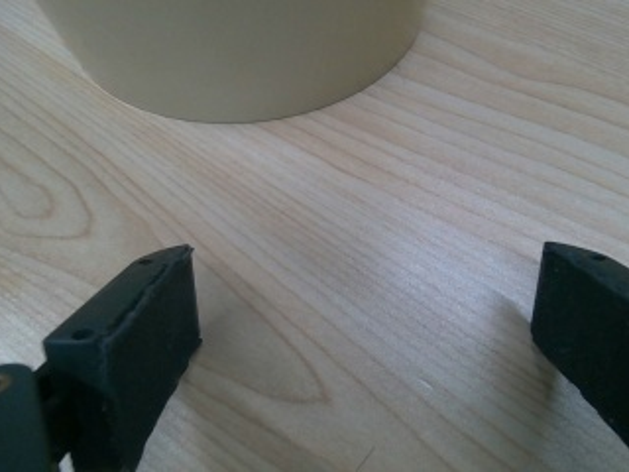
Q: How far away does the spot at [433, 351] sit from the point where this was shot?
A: 9.8 cm
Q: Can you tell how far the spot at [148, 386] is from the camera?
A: 6.8 cm
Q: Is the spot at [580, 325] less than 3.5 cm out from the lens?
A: No
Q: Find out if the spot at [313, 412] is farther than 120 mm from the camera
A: No
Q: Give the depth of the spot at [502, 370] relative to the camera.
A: 9.5 cm
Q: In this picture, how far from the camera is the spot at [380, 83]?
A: 14.0 cm
